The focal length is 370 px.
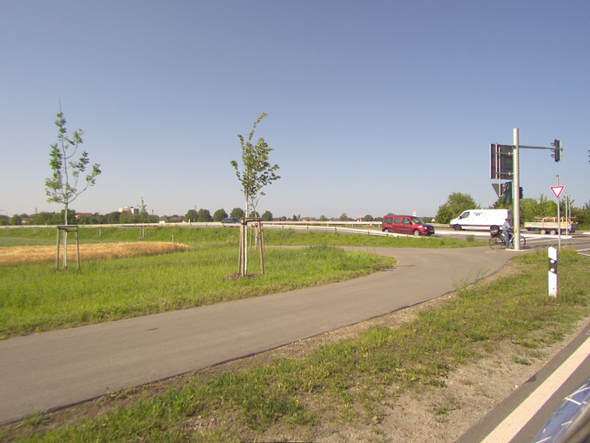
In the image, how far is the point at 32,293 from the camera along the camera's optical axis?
7979mm

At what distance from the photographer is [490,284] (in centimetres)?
960

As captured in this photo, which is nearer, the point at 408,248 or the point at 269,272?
the point at 269,272

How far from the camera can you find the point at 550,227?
1366 inches

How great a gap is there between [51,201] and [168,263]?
17.2 ft

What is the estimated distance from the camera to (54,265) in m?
13.7

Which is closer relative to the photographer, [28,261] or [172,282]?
[172,282]

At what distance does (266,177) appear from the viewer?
11454mm

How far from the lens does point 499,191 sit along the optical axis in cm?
1919

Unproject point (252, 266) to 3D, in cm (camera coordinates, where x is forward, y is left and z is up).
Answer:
(1480, 174, -175)

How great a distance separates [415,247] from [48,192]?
18821 mm

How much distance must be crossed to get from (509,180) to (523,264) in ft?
23.8

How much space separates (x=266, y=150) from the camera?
1098 centimetres

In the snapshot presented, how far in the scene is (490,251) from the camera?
60.6 ft

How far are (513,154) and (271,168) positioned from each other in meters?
14.8

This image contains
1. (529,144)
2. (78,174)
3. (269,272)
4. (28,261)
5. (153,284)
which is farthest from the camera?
(529,144)

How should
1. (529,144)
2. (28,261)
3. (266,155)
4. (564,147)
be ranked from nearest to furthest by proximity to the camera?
(266,155) < (28,261) < (529,144) < (564,147)

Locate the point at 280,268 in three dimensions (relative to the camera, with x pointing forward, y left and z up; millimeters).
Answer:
(12464, 504, -1555)

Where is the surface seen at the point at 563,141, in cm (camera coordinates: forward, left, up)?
(2282, -1634, 471)

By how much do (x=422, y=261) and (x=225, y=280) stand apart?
29.6ft

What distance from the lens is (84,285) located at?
1007 cm

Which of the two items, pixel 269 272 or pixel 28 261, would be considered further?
pixel 28 261

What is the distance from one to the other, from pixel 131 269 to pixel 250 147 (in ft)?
24.5
